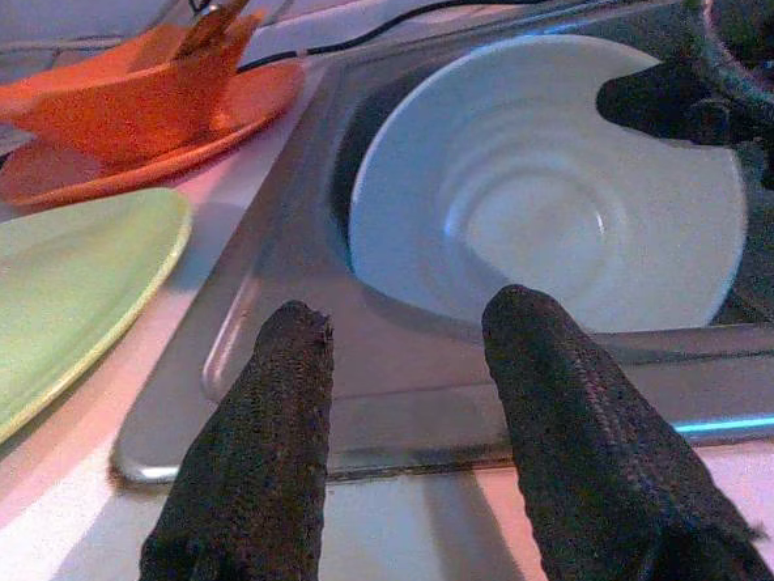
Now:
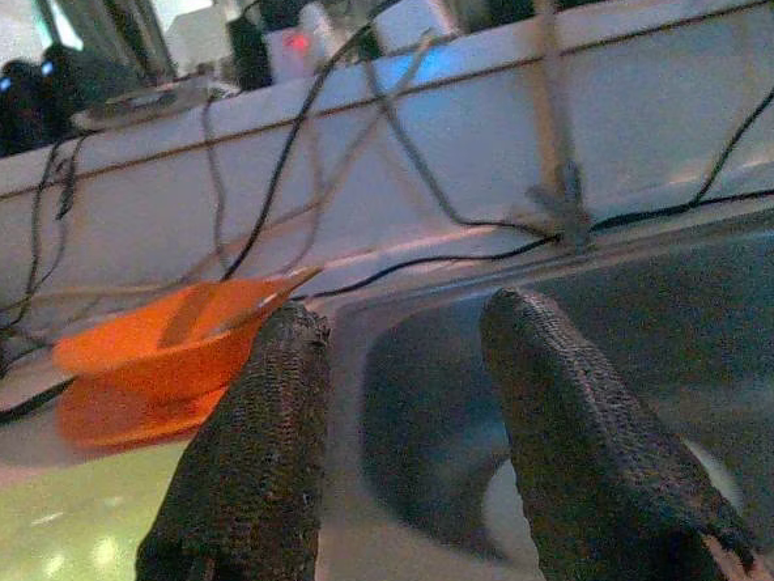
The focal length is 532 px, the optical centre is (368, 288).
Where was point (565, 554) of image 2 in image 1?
on the gripper
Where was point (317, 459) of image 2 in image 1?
on the gripper
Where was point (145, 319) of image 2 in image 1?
[97, 71]
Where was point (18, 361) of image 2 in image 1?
out of view
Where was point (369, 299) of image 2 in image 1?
[369, 52]
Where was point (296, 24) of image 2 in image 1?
out of view
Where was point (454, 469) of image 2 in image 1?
hidden
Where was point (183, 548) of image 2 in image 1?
on the gripper
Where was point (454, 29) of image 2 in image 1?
out of view
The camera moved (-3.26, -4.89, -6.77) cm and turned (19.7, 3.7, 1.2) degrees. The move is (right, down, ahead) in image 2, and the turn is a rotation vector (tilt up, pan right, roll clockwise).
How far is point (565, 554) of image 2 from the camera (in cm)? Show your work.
In image 1: it moves with the camera, so can't triangulate
Estimated depth ≈ 6.7 cm
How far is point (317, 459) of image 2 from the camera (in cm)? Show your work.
In image 1: it moves with the camera, so can't triangulate
Estimated depth ≈ 7.4 cm
